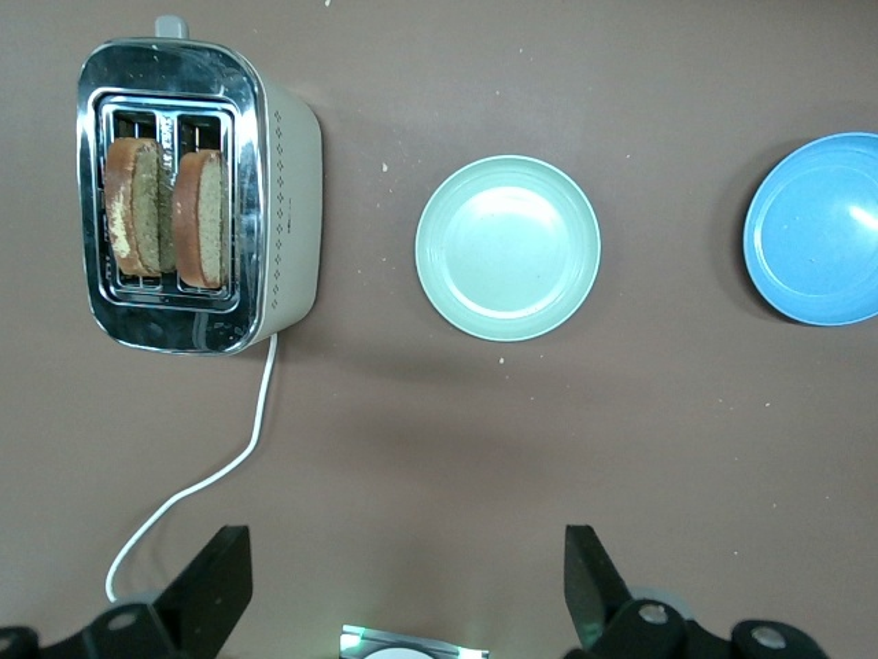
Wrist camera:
### If you kept only the pixel columns with index above width / 2, would the toaster still be visible?
no

### To get the toaster closer to the gripper, should someone slide it right or left in the camera image?
right

